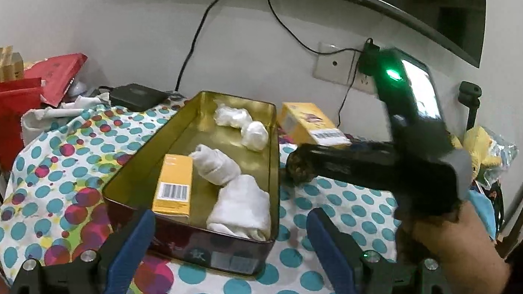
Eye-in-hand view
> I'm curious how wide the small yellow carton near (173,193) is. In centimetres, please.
around 3.0 cm
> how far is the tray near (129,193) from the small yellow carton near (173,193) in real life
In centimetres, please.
around 7.9 cm
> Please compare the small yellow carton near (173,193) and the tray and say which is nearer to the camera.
the small yellow carton
